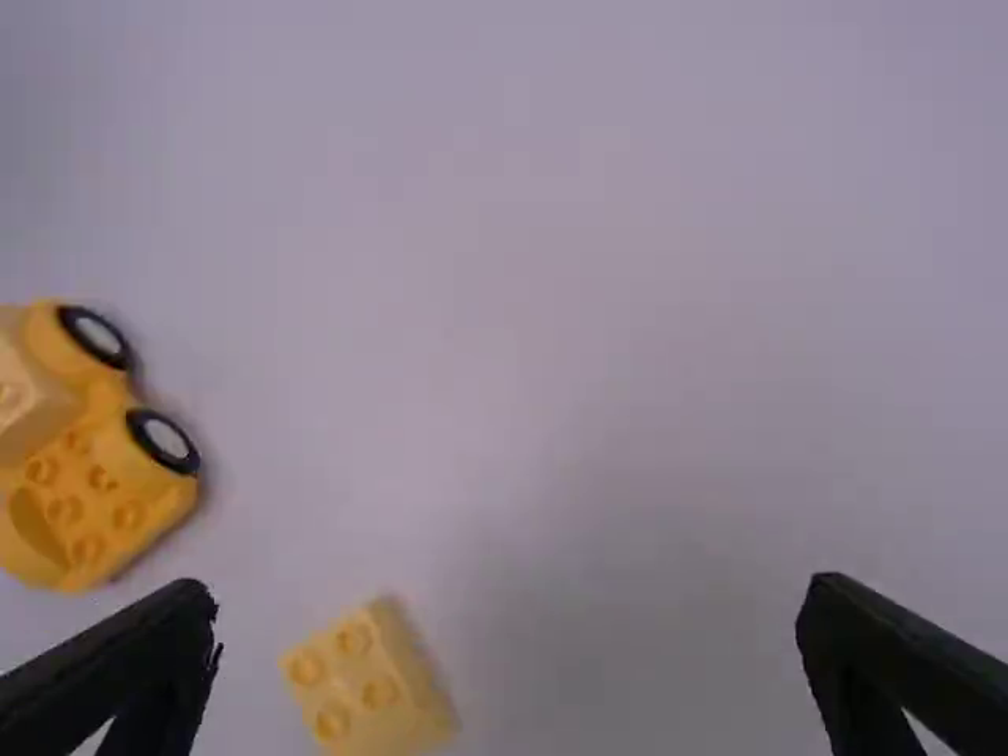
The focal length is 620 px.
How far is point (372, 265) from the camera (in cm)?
22.6
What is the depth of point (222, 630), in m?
0.207
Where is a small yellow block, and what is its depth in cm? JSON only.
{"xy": [363, 684], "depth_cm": 18.1}
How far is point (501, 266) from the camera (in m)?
0.220
